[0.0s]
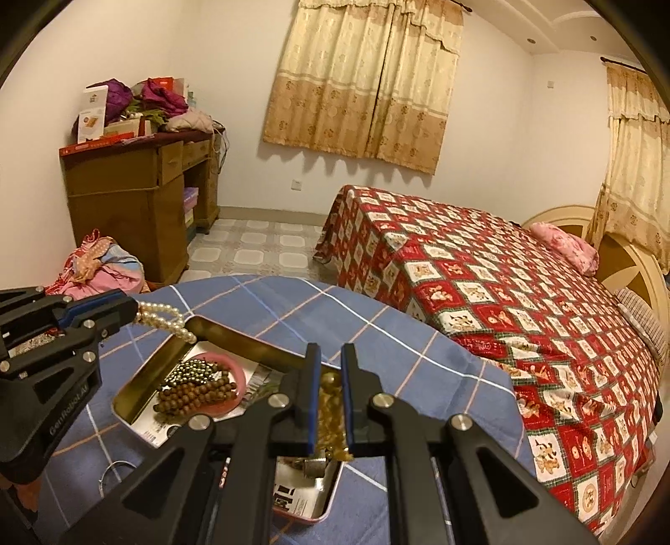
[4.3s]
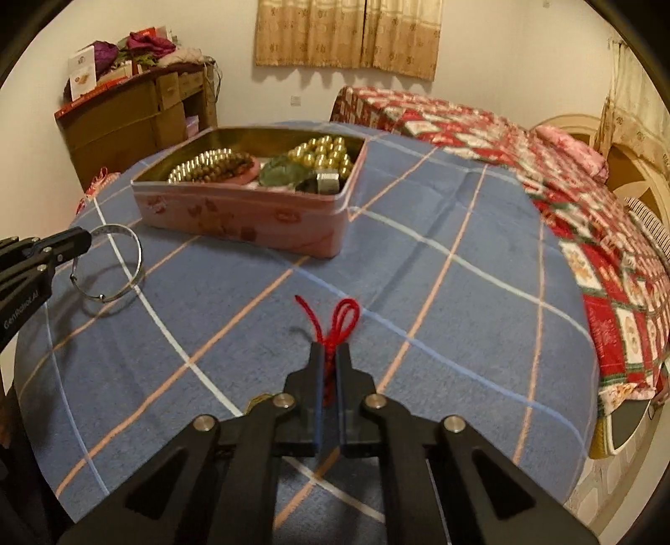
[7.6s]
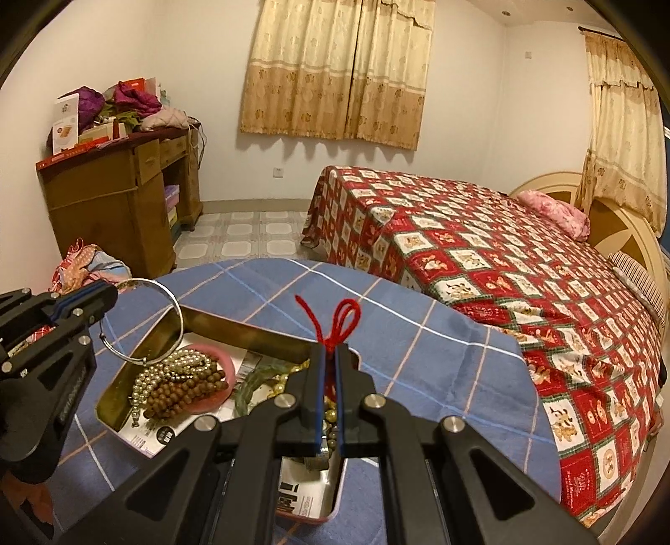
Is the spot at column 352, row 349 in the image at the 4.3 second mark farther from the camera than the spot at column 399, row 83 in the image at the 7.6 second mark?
no

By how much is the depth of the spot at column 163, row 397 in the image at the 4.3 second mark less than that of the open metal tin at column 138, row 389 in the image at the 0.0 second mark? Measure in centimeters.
7.3 centimetres

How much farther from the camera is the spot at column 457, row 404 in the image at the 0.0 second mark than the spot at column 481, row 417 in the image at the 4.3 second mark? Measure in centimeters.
15.1 centimetres

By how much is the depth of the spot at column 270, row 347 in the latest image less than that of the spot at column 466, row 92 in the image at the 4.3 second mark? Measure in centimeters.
144.9 centimetres

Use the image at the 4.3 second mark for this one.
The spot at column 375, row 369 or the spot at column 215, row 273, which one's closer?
the spot at column 375, row 369

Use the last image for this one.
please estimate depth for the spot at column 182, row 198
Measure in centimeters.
about 153.3 centimetres

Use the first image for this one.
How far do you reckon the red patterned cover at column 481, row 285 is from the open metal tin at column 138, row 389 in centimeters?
about 65.9 centimetres

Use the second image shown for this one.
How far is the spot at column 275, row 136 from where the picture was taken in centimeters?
about 26.0 centimetres

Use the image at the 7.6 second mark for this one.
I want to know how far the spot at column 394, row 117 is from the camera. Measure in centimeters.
about 177.3 centimetres

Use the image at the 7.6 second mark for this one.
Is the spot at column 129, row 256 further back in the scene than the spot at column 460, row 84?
no

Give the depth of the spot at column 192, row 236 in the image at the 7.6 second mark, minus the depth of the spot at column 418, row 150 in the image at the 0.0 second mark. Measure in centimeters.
-25.5 centimetres

